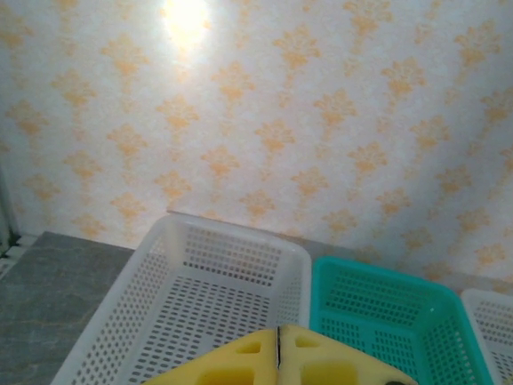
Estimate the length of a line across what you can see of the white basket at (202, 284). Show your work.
Actual size ≈ 35.1 cm
Edge pixels: (69, 353), (292, 243)
Size in the image = sqrt((292 - 69)^2 + (353 - 243)^2) = 249 px
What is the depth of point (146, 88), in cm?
47.4
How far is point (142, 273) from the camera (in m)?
0.517
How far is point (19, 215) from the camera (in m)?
0.616
